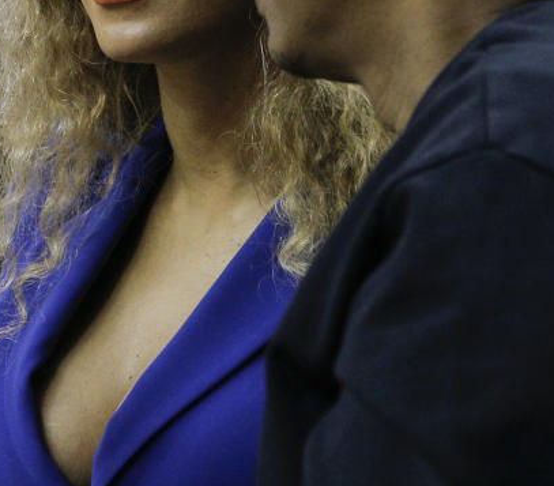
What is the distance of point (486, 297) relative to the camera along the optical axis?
11.9ft

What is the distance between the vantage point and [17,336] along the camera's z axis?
5.54 m

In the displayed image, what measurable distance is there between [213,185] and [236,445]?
64 cm

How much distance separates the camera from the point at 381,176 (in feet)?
12.8

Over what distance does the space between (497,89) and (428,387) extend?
327 millimetres

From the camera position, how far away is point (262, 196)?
5.33 m

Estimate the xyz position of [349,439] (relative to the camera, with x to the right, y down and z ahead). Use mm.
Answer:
(63, 171, 3662)

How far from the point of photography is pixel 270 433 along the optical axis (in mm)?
3976

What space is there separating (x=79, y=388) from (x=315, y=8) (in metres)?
1.15

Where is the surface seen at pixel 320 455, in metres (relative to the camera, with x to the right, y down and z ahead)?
(0.04, 0.19, 3.72)

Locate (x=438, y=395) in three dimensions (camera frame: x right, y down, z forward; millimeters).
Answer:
(138, 130, 3593)

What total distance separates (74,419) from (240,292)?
12.7 inches

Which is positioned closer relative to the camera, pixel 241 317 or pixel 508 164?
pixel 508 164

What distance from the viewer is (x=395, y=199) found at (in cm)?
377

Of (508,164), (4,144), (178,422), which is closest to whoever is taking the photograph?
(508,164)

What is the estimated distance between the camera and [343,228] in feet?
12.8

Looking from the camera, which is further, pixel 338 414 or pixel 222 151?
pixel 222 151

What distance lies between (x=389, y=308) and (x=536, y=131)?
0.67ft

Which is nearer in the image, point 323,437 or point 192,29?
point 323,437

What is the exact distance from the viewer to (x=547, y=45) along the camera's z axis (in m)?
3.90

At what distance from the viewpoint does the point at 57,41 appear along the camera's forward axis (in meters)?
5.77

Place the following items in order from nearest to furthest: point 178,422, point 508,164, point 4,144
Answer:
point 508,164 < point 178,422 < point 4,144

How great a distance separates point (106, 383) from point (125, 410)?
24cm
